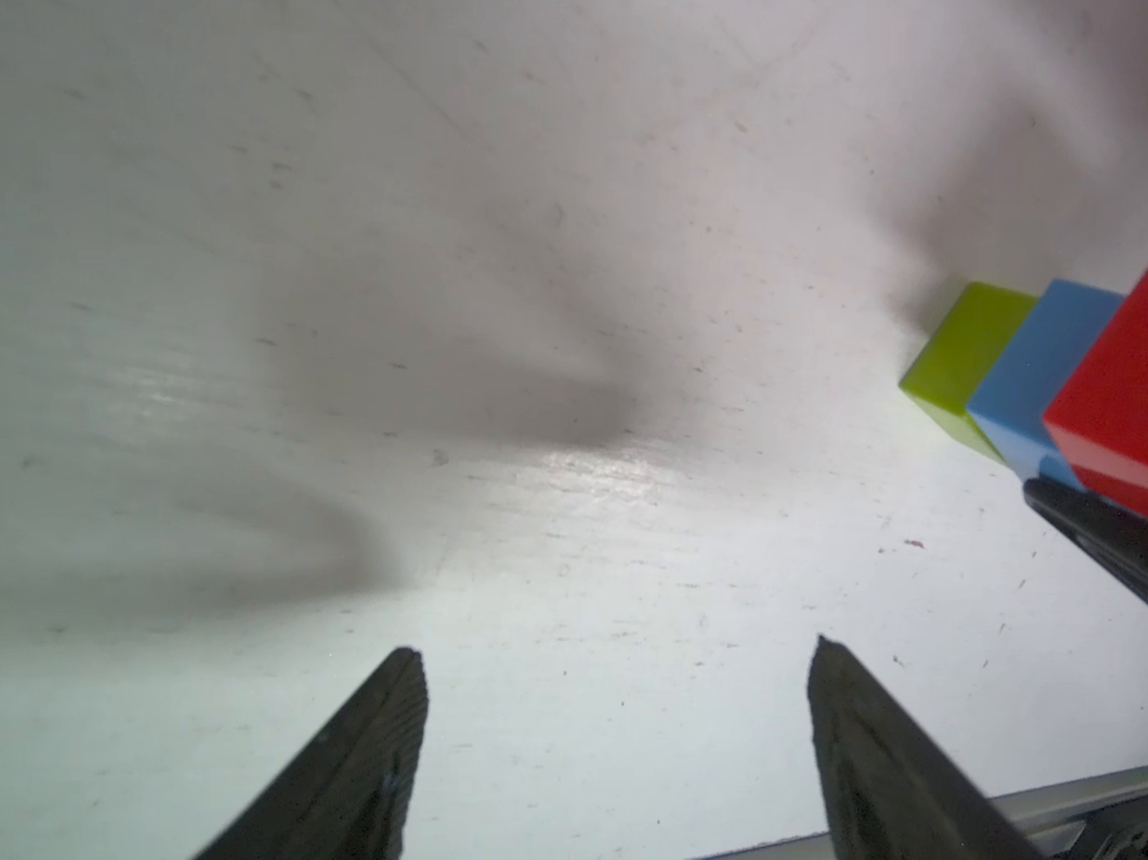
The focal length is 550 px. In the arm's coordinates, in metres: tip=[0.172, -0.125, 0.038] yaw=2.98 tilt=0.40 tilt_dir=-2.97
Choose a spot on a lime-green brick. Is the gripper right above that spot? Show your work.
Lime-green brick: at (965, 346)
Spot straight below the gripper: (569, 555)
Error right in the image ~ 0.097 m
Error up in the image ~ 0.037 m
Image right, in the arm's axes = (cos(yaw), sin(yaw)) = (cos(2.98), sin(2.98)) = (-0.987, 0.161)
Image up, in the arm's axes = (-sin(yaw), cos(yaw)) = (-0.161, -0.987)
Move = error right * image right + error up * image up = 0.097 * (-0.987, 0.161) + 0.037 * (-0.161, -0.987) = (-0.102, -0.021) m
Target = tip + move = (0.172, -0.125) + (-0.102, -0.021) = (0.070, -0.146) m
Distance to move = sqrt((-0.102)**2 + (-0.021)**2) = 0.104 m
Lined up (within 0.02 m)? 0.104 >= 0.02, so no
